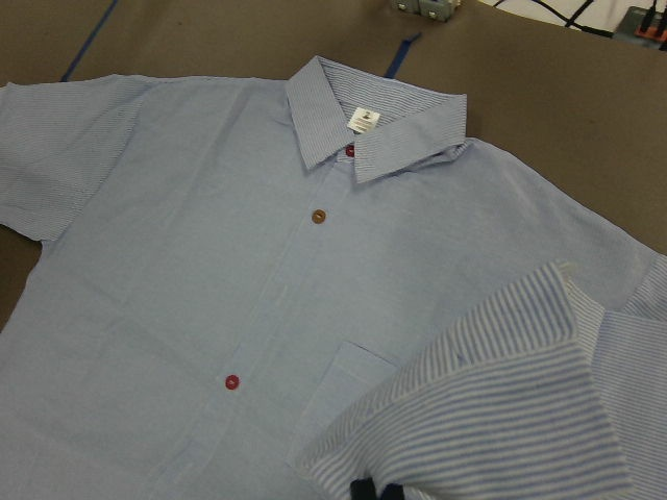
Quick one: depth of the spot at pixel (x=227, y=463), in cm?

40.4 centimeters

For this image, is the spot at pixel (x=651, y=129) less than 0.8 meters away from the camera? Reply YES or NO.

YES

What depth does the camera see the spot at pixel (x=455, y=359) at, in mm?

157 millimeters

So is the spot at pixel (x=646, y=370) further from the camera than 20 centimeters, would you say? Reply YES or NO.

YES

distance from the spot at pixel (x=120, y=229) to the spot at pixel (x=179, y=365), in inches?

6.5 inches

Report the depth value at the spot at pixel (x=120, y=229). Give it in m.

0.511 meters

